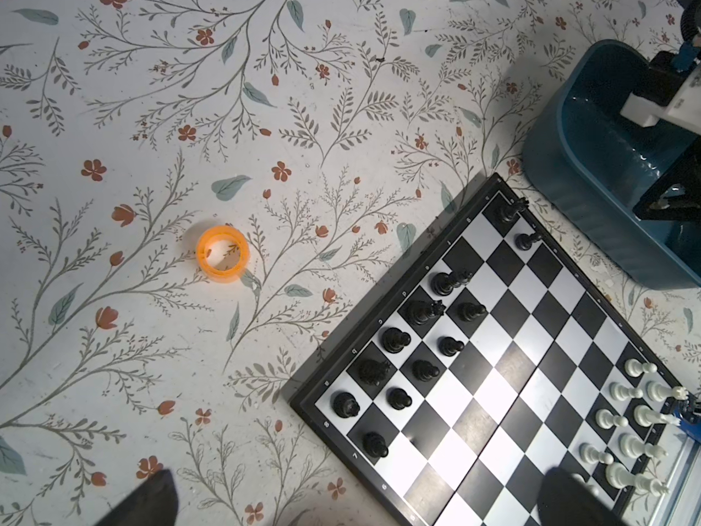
**Question:** To put the white pawn at 645,414 on the opposite side of the floral printed tabletop covering at 281,93 in the camera's view, should it be moved left or right?
**Answer:** left

**Question:** To make the white pawn at 645,414's bounding box enclose the floral printed tabletop covering at 281,93 as well, do you extend it on the left or right side?
**Answer:** left

**Question:** Someone sees this photo reflected in a mirror. Which half, left or right, should they look at to find the part of the black-and-silver checked chessboard at 498,421?
**Answer:** left

**Question:** To blur out the part of the black-and-silver checked chessboard at 498,421 for privacy, which half of the image can stay sharp, left or right?
**Answer:** left

